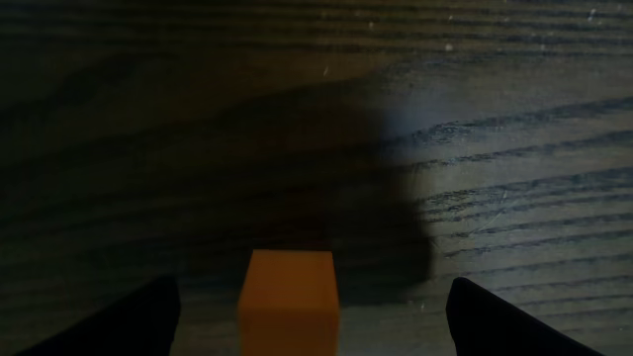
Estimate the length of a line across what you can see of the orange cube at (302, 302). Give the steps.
Real span ≈ 2.4 cm
Endpoints: (238, 302), (338, 302)
Span in the image = 338 - 238 = 100 px
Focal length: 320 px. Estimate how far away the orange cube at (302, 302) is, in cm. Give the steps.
Depth = focal length * real span / span in the image = 320 * 2.4 / 100 = 7.7 cm
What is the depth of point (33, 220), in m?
0.098
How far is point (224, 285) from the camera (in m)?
0.107
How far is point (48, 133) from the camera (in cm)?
9.0
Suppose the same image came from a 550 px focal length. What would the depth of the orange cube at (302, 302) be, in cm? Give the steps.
Depth = focal length * real span / span in the image = 550 * 2.4 / 100 = 13.2 cm
